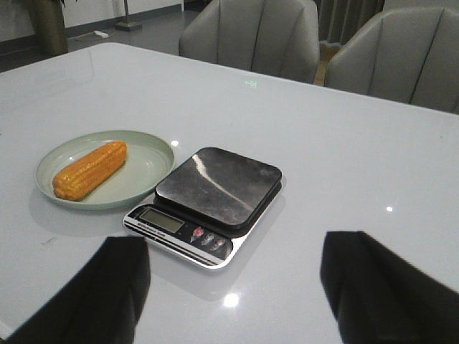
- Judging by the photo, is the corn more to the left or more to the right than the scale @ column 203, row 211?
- left
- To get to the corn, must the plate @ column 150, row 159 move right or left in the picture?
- left
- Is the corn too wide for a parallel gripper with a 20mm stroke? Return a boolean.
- true
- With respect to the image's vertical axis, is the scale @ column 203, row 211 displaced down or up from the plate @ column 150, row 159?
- down
